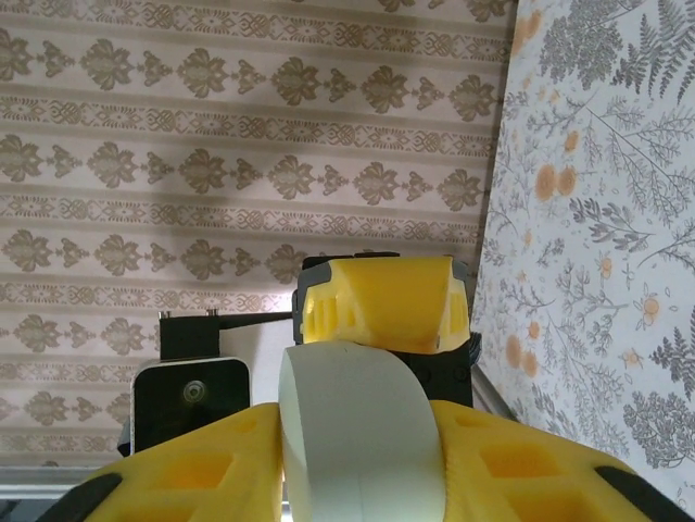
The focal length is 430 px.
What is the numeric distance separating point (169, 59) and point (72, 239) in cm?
31.9

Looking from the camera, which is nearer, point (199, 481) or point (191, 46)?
point (199, 481)

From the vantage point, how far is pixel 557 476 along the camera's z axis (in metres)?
0.062

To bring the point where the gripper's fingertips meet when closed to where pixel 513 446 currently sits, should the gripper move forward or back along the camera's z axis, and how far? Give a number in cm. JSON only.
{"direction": "back", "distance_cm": 2.2}

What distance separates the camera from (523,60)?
1.724 ft

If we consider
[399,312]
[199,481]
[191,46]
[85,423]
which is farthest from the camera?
[85,423]

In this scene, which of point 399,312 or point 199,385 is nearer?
point 399,312

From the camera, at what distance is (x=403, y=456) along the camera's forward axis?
72 mm

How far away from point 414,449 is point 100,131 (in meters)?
0.711

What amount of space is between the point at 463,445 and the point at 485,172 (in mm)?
668

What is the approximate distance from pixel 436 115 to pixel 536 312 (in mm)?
348

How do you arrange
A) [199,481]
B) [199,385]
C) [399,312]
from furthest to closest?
[199,385] > [399,312] > [199,481]

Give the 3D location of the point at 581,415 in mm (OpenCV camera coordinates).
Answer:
(209, 141, 381)

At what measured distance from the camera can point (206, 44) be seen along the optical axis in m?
0.609

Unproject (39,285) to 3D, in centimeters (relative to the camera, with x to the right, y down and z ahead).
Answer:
(-50.3, 4.0, 67.8)

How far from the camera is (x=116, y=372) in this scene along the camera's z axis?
0.726 metres

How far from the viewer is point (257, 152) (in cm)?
65.3

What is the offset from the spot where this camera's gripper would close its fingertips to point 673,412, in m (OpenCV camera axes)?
(0.219, 0.068, 0.192)

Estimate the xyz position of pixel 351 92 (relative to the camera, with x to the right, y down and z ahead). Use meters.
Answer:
(0.001, -0.254, 0.641)

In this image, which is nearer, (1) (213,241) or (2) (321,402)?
(2) (321,402)

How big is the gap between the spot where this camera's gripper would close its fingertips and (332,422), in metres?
0.021

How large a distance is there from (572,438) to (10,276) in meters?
0.814

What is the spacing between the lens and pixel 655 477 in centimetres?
29.8

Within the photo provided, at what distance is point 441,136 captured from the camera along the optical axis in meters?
0.666

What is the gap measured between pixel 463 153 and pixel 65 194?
0.622 metres

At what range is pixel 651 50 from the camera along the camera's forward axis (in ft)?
1.060

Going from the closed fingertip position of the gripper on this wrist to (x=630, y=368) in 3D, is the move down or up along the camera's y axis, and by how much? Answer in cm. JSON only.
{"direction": "down", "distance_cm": 4.8}
